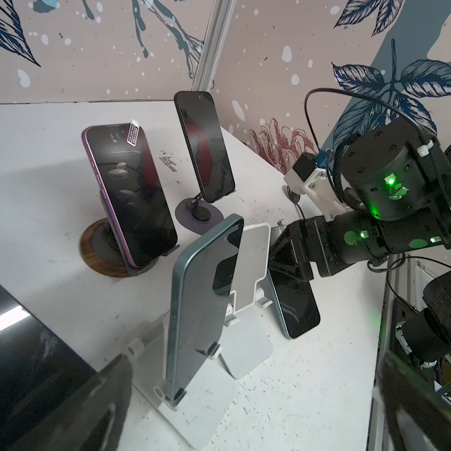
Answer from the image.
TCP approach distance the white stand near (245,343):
6.0 in.
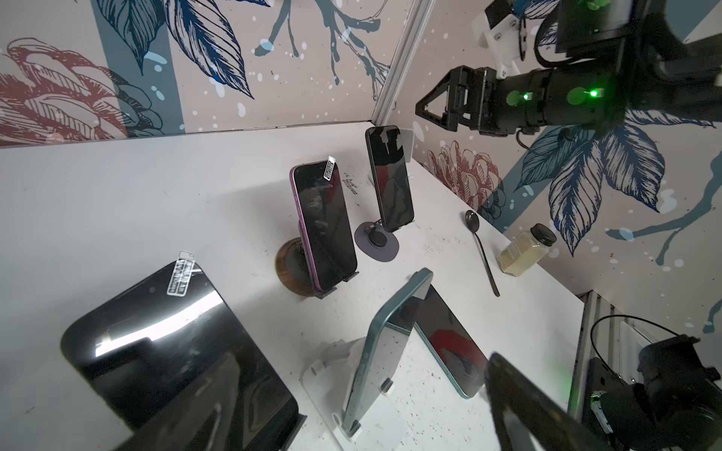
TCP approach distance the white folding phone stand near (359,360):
2.1 in.
